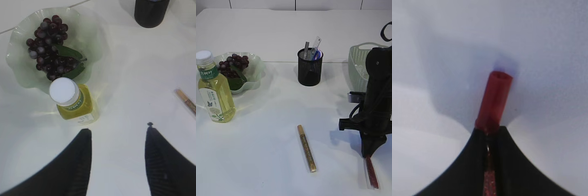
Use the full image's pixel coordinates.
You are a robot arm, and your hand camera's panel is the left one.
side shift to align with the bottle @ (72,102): 2.6in to the left.
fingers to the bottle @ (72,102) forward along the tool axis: 6.8in.
